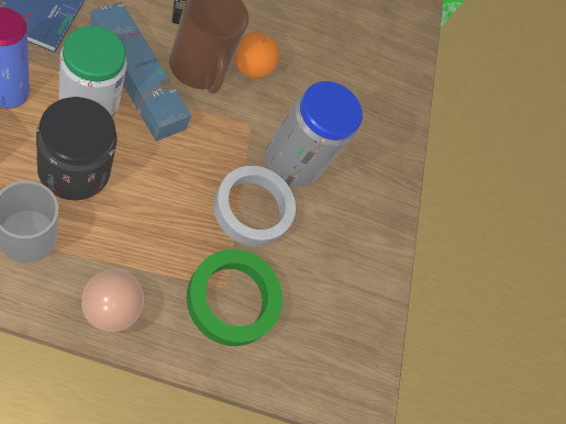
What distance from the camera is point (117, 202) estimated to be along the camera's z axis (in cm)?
73.5

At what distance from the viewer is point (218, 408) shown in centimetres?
152.9

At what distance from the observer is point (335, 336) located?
76.8cm

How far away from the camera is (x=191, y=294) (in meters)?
0.699

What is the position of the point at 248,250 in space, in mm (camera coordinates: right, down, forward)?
(-44, 49, 773)

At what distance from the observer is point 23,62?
2.195 feet

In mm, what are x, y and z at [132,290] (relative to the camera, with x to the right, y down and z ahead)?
(-160, 83, 640)

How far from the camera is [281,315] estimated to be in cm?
75.4

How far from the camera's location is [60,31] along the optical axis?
31.08 inches

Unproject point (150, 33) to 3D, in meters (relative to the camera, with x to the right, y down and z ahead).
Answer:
(-0.190, -0.255, 0.851)

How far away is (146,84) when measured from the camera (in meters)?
0.771

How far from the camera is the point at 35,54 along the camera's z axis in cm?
77.7
